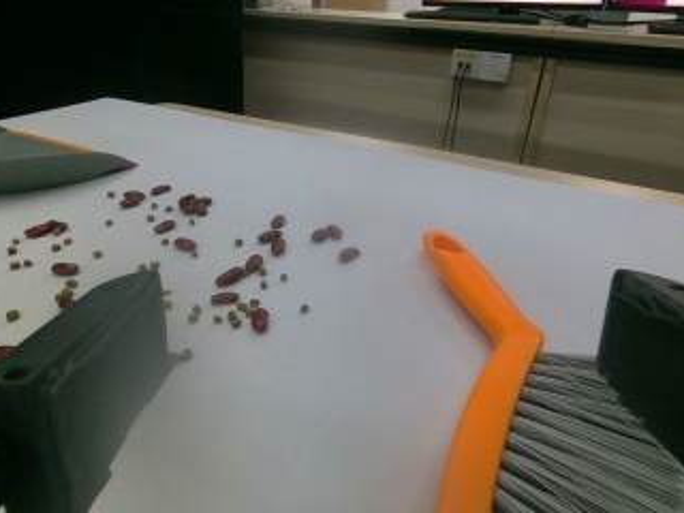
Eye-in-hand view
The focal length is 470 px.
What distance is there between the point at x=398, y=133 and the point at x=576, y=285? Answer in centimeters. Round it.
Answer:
135 centimeters
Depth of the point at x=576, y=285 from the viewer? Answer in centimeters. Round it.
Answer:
27 centimeters
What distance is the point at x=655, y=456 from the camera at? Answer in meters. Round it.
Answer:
0.16 meters
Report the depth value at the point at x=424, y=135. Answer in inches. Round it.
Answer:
60 inches
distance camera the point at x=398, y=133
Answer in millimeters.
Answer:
1552 millimeters
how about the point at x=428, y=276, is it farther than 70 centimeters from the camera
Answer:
no
